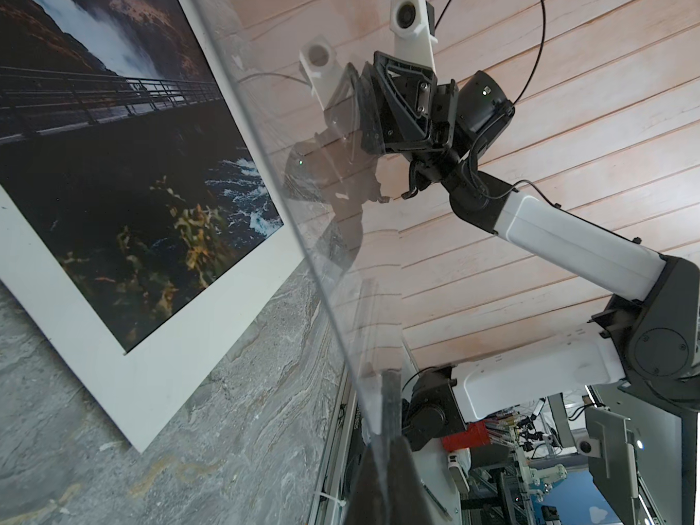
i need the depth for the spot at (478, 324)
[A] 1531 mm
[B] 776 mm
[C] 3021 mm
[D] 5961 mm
[B]
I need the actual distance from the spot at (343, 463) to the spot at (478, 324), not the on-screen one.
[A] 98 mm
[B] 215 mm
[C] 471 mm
[C]
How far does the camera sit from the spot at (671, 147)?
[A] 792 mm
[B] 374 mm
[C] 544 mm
[C]
